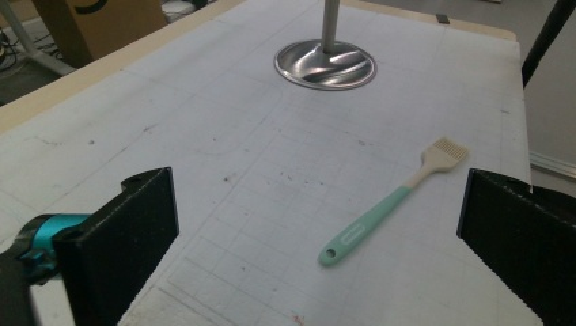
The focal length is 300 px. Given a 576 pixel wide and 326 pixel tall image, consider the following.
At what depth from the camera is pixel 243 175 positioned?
279mm

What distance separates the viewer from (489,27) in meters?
0.577

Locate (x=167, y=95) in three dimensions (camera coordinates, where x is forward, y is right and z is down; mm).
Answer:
(364, -149, -83)

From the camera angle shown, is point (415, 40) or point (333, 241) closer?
point (333, 241)

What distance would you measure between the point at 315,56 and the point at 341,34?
10.8cm

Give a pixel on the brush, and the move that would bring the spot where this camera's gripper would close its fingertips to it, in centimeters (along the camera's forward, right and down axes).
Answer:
(387, 211), offset (13.8, 7.5, 3.4)

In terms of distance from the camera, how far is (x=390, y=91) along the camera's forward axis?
0.384 metres

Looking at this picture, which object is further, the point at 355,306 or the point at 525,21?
the point at 525,21

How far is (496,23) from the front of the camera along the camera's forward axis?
6.946 feet

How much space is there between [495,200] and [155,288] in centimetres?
21.3

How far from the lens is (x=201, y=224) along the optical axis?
9.51 inches

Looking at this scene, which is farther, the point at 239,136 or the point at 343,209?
the point at 239,136

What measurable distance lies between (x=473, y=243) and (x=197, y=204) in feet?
0.730

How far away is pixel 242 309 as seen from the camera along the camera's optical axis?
0.650ft

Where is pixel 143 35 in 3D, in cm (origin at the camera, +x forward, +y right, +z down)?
(162.8, -80.5, -70.3)

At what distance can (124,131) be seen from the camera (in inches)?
12.51

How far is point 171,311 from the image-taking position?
7.69 inches

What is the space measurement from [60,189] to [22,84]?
164.2 centimetres
